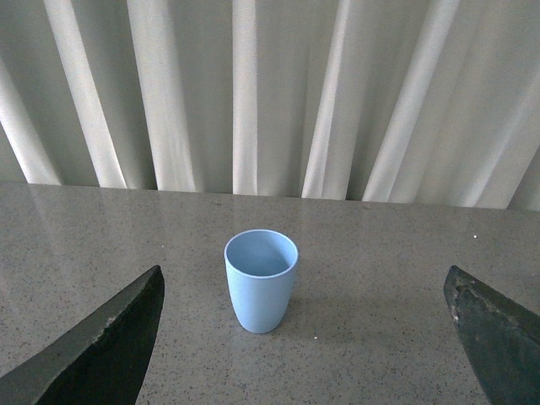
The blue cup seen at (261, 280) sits 32.7cm from the camera.
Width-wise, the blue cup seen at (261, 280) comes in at 6.9cm.
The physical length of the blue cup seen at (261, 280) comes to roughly 12.0cm.
